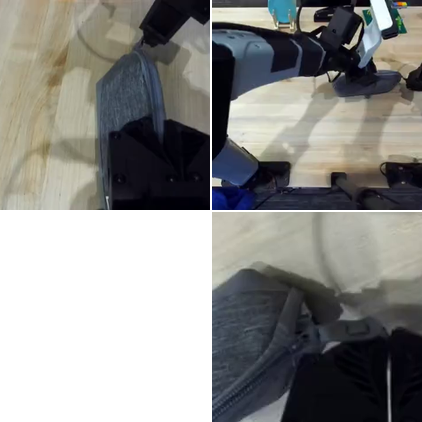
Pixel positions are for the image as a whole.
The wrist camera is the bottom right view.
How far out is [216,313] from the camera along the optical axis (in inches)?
8.65

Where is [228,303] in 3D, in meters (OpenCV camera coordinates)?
(-0.055, -0.008, 0.225)

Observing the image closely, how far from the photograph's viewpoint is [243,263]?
0.783 feet

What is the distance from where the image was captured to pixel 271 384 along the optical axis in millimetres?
213

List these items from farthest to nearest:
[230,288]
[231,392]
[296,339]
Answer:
[230,288] → [296,339] → [231,392]

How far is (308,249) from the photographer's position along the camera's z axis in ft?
0.71

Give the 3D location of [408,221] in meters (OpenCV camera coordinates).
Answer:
(0.054, -0.057, 0.187)

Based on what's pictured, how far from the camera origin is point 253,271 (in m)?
0.23

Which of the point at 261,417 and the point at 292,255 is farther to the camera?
the point at 261,417

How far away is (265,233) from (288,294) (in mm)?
42

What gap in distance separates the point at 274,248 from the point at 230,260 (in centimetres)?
3.5

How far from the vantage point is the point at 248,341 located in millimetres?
202

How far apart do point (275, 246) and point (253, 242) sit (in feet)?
0.05

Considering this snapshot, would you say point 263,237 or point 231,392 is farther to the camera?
point 263,237

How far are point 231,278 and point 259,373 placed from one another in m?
0.07

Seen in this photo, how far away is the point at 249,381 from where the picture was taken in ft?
0.63

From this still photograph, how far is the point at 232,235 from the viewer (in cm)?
23.3

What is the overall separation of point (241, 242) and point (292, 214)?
0.139ft

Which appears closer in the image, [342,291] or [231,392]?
[231,392]

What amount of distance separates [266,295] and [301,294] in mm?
22

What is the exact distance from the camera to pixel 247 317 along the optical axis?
212mm

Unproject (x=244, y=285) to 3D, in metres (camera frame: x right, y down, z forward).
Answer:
(-0.046, -0.021, 0.227)

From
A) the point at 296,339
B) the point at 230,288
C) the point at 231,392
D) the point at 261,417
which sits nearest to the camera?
the point at 231,392
